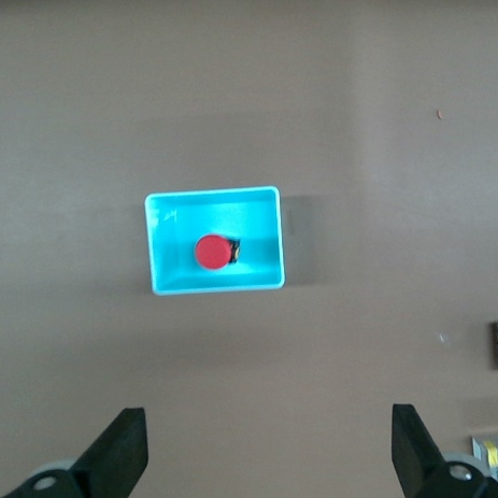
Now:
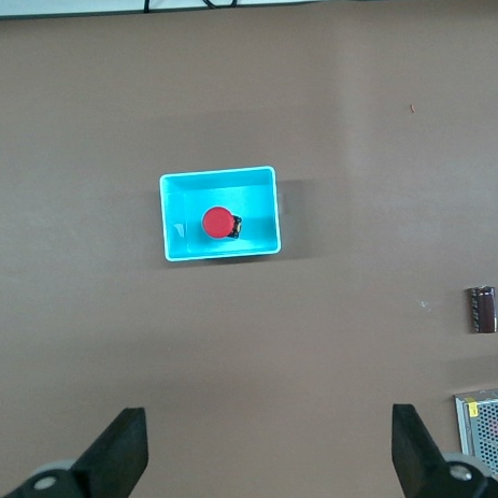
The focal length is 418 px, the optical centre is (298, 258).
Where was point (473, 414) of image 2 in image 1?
[493, 462]
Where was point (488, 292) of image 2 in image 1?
out of view
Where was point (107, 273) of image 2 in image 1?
[89, 297]
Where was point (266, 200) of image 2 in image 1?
[268, 219]
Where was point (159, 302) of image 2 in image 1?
[148, 331]
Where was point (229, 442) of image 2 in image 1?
[226, 481]
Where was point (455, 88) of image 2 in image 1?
[490, 92]
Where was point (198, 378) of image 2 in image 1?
[192, 413]
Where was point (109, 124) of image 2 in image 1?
[88, 126]
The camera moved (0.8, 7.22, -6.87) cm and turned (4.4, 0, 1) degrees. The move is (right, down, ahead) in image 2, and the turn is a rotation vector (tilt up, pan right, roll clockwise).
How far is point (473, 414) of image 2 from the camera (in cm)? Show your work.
In image 1: (493, 462)
Lens distortion: small
Without the rotation = (493, 462) rotated by (-4.4, 0, -1) degrees = (505, 500)
Parallax in y = 500 − 414 = 86 px
Pixels from centre = 500 − 258 = 242 px
Depth = (focal length × move down − pixels from centre × move ahead) / parallax = (418 × 7.22 − 242 × (-6.87)) / 86 = (3017.96 − (-1662.54)) / 86 = 4680.5 / 86 = 54.4 cm
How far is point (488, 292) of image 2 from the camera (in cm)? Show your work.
In image 1: out of view, so can't triangulate
Estimated depth ≈ 56.6 cm
